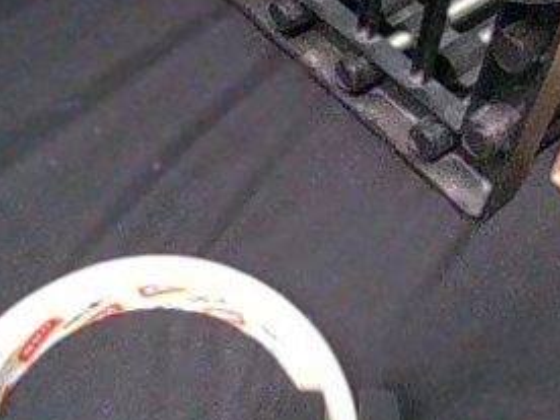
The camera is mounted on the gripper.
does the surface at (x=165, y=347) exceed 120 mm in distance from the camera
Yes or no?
yes
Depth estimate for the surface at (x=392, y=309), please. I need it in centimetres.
about 20.7 cm
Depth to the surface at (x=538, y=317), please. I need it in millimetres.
about 206 mm
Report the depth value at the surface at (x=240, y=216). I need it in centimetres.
about 22.3 cm
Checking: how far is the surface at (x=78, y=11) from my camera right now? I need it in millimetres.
about 269 mm
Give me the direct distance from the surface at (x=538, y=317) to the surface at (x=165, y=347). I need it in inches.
about 3.8 in
